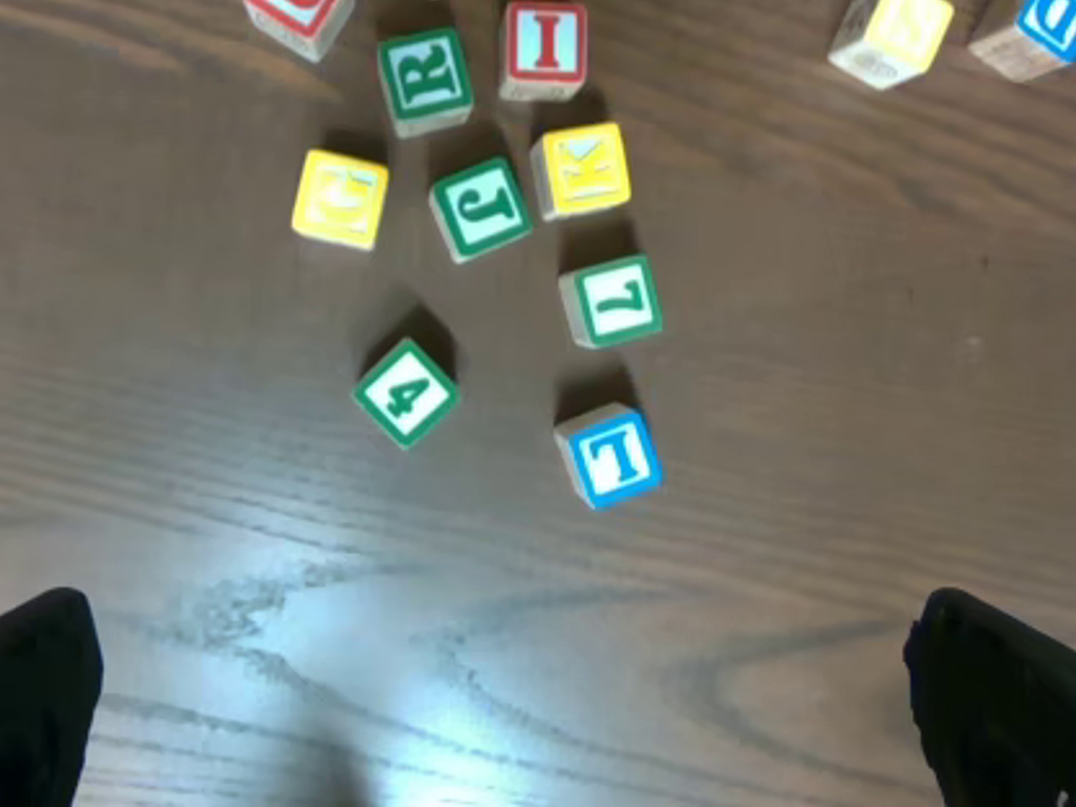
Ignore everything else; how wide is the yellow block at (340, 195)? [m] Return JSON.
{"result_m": 0.031}

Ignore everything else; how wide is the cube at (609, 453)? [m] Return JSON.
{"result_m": 0.034}

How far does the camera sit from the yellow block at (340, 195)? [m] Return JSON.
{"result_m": 0.307}

